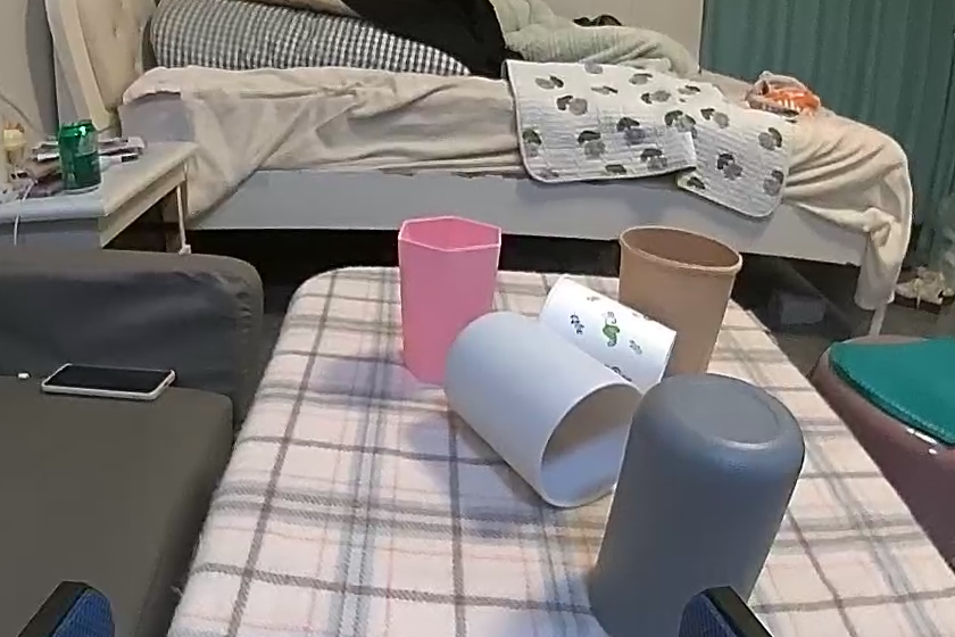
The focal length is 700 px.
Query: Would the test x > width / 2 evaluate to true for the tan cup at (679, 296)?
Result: yes
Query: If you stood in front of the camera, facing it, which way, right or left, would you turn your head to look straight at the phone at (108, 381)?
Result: right
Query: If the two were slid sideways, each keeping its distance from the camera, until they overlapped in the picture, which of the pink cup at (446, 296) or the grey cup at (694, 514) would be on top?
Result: the grey cup
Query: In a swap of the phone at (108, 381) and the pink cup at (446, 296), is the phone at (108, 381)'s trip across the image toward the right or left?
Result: right
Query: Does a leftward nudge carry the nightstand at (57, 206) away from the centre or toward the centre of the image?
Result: away from the centre
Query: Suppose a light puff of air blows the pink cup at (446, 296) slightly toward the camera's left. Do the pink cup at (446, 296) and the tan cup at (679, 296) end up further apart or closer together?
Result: further apart
